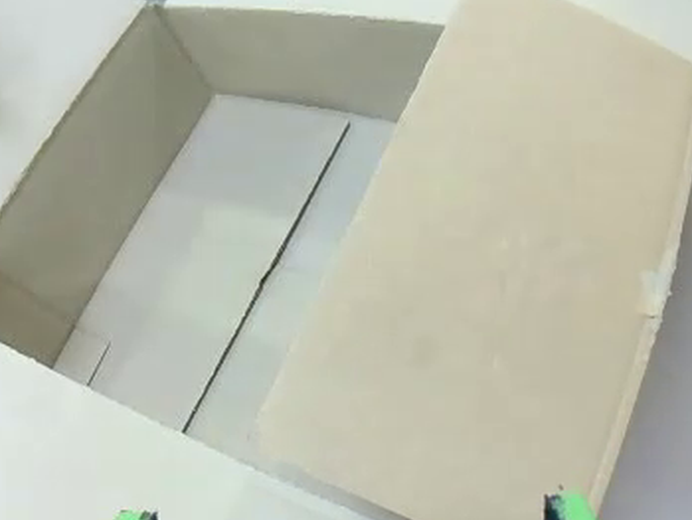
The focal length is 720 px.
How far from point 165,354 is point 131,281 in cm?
6.6

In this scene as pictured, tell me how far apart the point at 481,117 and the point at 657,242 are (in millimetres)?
87

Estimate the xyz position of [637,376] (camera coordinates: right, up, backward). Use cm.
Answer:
(10.9, -4.2, -24.9)

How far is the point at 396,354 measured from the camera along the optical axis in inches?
9.76

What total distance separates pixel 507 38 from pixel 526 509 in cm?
19.7

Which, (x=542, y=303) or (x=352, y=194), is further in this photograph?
(x=352, y=194)

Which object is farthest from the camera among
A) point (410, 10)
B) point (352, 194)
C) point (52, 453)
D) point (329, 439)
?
point (352, 194)

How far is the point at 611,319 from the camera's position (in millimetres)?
257

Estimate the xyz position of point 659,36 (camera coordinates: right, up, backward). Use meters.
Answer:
(0.162, 0.117, -0.336)

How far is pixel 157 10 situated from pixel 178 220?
0.481 ft

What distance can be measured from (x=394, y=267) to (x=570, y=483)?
0.10 meters

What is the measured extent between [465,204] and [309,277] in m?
0.18

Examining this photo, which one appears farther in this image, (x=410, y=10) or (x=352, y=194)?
(x=352, y=194)

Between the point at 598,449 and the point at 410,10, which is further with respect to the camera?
the point at 410,10

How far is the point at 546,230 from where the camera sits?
26.9 cm

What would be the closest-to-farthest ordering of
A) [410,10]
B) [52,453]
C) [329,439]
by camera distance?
[329,439] → [52,453] → [410,10]

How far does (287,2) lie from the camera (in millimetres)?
422

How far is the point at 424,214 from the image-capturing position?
0.27 meters

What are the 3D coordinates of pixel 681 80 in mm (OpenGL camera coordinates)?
(156, 86, -303)

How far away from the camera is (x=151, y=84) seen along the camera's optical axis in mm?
474

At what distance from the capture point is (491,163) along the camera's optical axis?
10.97 inches

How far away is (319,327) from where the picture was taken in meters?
0.25

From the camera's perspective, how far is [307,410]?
0.785ft
